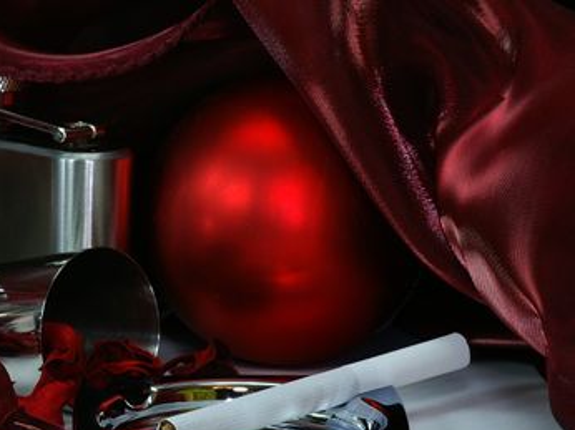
[request] Give me the width of the red sphere, please.
[reply] I'd put it at 7.5 centimetres.
[request] How far away from the viewer does the silver metal cup seen at 52,299 sit?
[reply] The depth is 65.4 centimetres.
